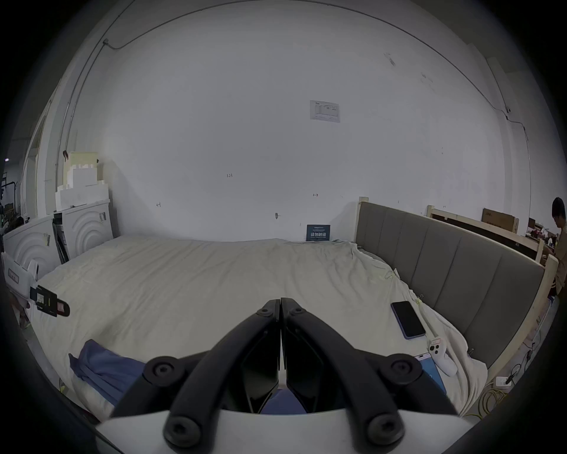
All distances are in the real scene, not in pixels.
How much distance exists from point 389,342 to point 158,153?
5.689 feet

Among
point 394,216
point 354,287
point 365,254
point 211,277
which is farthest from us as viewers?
point 365,254

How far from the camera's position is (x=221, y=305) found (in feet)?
1.629

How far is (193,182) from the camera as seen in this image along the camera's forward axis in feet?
3.602

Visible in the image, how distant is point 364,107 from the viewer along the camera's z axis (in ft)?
3.282

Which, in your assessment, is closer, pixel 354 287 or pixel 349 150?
pixel 354 287

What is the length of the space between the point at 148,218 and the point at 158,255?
592 mm

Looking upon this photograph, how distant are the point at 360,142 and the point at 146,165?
5.676ft

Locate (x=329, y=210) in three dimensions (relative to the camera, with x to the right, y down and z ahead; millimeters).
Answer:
(332, -126, 1192)

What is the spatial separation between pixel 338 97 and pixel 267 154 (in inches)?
28.51

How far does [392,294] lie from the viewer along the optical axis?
518mm

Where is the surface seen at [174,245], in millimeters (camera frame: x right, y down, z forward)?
(-746, 122, 980)

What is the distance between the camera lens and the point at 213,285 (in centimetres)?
59.9

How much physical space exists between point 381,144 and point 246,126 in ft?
3.405

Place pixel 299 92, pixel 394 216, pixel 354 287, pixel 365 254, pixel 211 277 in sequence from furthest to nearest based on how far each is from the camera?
pixel 299 92, pixel 365 254, pixel 394 216, pixel 211 277, pixel 354 287

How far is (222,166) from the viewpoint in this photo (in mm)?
1083

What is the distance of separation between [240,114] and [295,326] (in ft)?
4.238

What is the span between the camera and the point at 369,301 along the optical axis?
50.5 centimetres

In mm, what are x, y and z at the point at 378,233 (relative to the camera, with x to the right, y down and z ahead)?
(517, 33, 825)

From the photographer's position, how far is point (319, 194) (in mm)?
1162

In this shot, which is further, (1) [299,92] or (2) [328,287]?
(1) [299,92]

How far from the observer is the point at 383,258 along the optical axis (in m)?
0.754
